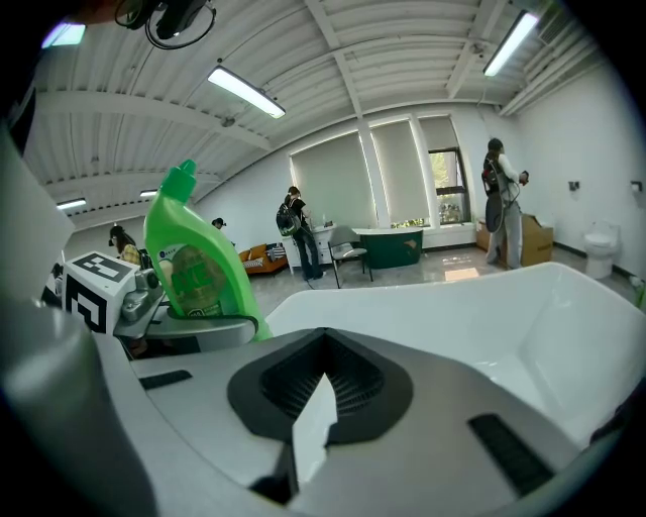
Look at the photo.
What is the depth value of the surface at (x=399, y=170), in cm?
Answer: 235.3 cm
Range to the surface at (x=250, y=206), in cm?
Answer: 352.3 cm
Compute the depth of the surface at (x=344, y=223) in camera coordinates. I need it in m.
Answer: 3.001 m
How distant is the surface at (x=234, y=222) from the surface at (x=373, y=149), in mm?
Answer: 3794 mm
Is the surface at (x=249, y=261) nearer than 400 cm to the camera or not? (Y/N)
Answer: Y
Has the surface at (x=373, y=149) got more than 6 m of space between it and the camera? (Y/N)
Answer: N
